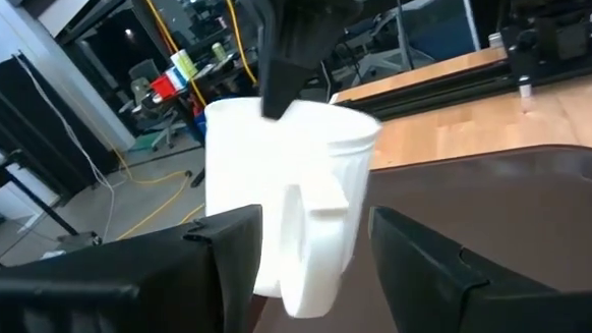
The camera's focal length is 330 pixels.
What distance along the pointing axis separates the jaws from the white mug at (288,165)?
1.3 in.
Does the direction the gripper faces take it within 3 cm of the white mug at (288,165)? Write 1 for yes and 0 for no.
1
